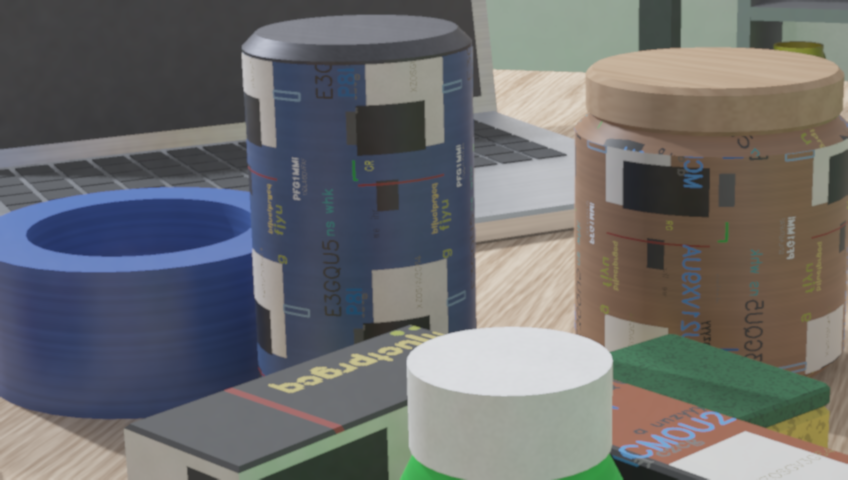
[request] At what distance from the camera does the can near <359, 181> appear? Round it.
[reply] 18 inches
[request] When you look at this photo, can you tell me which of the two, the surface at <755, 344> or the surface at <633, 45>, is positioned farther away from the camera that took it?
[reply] the surface at <633, 45>
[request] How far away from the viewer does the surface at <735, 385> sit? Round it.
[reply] 19 inches
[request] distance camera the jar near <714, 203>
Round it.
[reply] 20 inches
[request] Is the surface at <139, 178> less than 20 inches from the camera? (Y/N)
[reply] N
